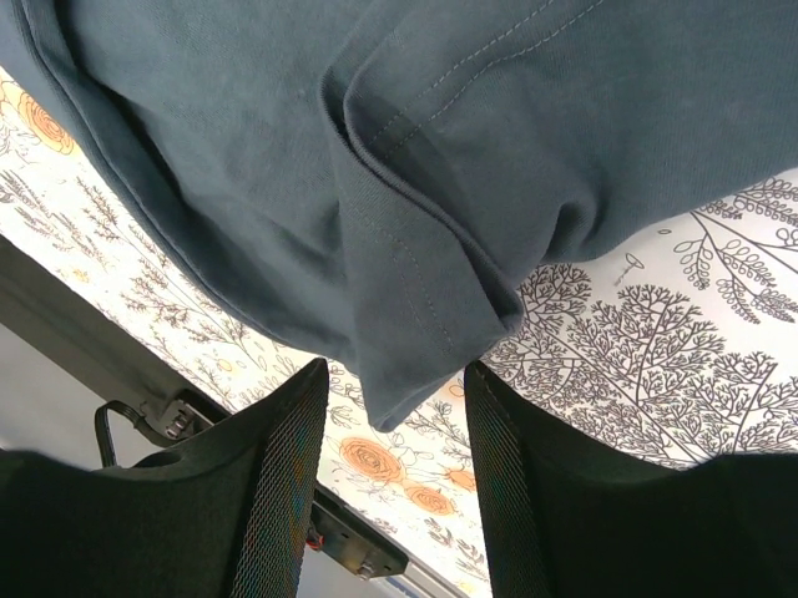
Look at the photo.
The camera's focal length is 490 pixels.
how far left or right do the fingers have to go to be in line with the floral-print cloth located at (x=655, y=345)
Answer in a sentence. Answer: The left/right displacement of the floral-print cloth relative to the tool tip is 8.3 cm right.
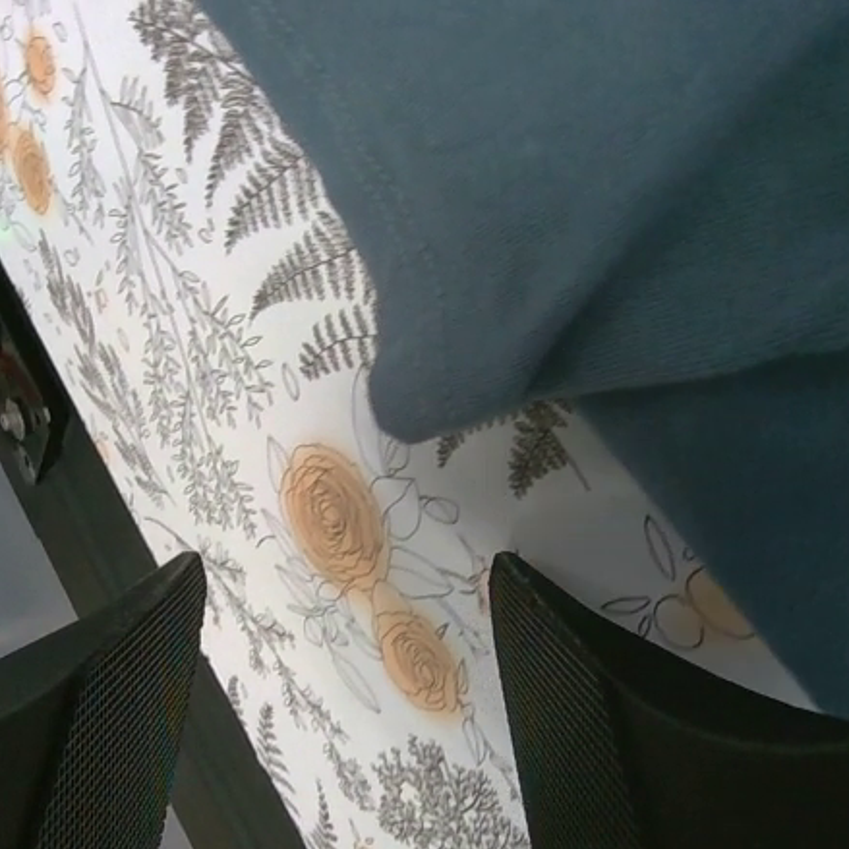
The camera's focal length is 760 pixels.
how far left or right do the fingers have to go to be in line with the floral-print cloth located at (x=178, y=254)
Answer in a sentence. Answer: The left/right displacement of the floral-print cloth located at (x=178, y=254) relative to the tool tip is 4.7 cm left.
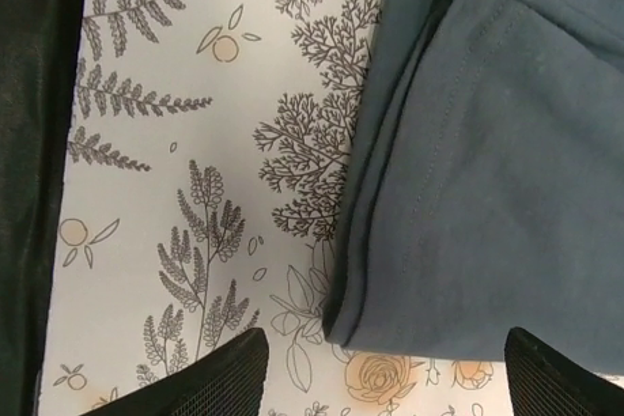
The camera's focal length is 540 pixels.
how far left or right do the fingers have to go to be in line with the floral-print cloth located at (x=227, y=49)
Answer in a sentence. Answer: The left/right displacement of the floral-print cloth relative to the tool tip is 4.7 cm left.
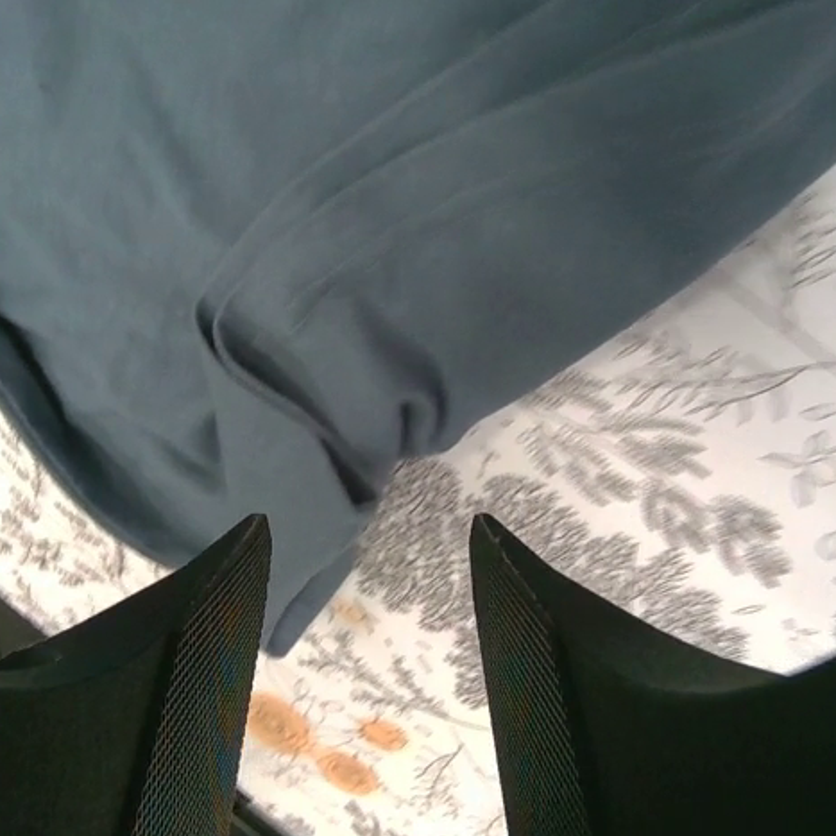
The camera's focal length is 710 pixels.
how far left or right do the fingers have to go to be in line with the blue cloth located at (x=244, y=249)
Answer in a sentence. Answer: The left/right displacement of the blue cloth located at (x=244, y=249) relative to the tool tip is 3.8 cm left.
